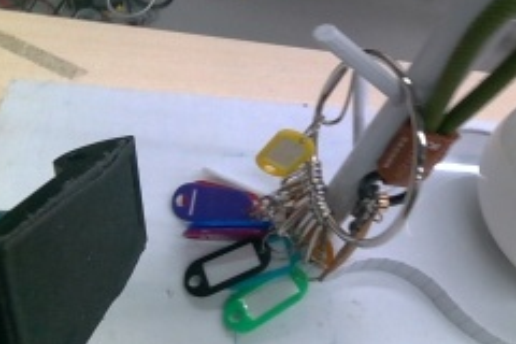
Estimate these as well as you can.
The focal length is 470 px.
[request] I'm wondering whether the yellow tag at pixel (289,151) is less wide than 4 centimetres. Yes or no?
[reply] yes
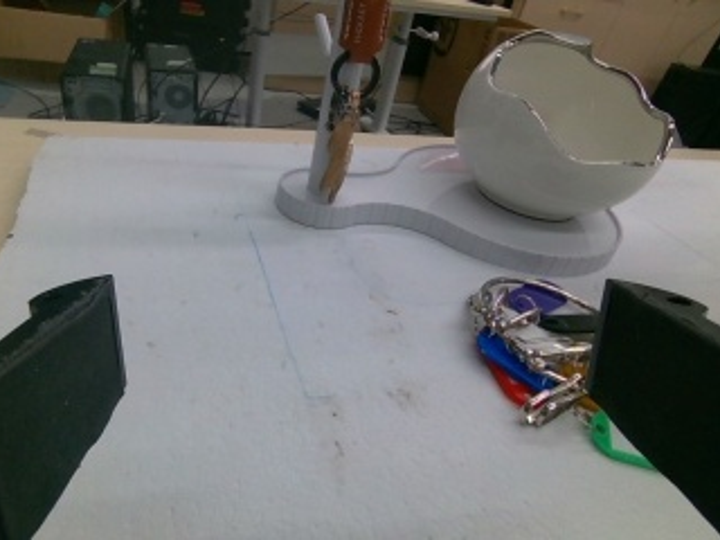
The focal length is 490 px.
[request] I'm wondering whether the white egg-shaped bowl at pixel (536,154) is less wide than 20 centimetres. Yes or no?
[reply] yes
